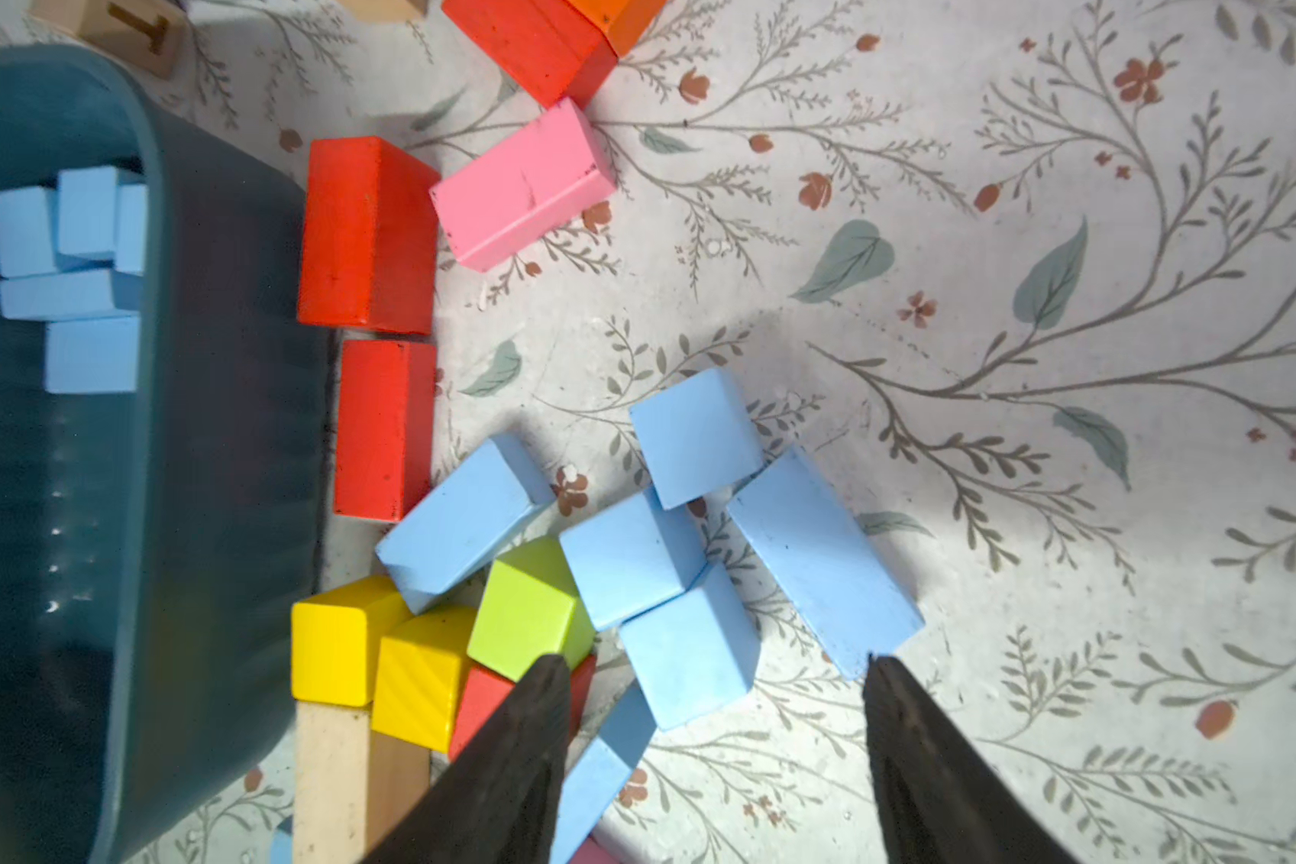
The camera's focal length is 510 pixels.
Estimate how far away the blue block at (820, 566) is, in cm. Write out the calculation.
Physical span ~ 2.9 cm
Endpoints: (784, 592), (865, 535)
Apparent span = sqrt((865 - 784)**2 + (592 - 535)**2) = 99 px
Distance from the camera = focal length * physical span / apparent span = 510 * 2.9 / 99 = 14.9 cm
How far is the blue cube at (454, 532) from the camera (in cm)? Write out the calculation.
Physical span ~ 6.3 cm
Endpoints: (397, 585), (532, 460)
Apparent span = sqrt((532 - 397)**2 + (585 - 460)**2) = 184 px
Distance from the camera = focal length * physical span / apparent span = 510 * 6.3 / 184 = 17.5 cm
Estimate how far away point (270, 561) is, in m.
0.167
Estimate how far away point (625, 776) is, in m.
0.150
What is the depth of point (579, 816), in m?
0.152
